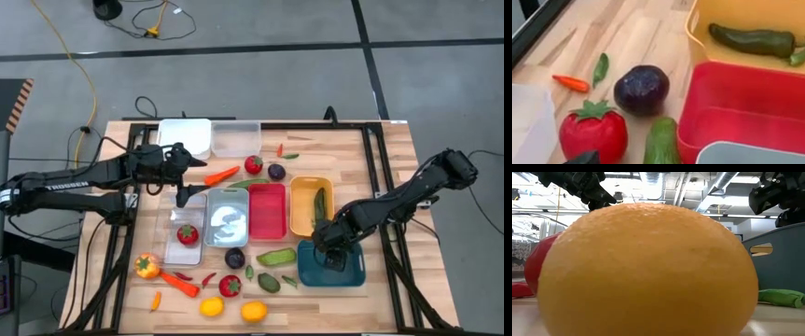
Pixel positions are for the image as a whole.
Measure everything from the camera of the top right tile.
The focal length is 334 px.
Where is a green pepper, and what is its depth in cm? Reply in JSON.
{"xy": [754, 39], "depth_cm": 48.5}
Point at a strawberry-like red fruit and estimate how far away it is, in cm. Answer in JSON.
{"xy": [594, 133], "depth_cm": 31.5}
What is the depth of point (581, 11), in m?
0.580
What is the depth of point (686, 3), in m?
0.603
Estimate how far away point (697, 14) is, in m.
0.481
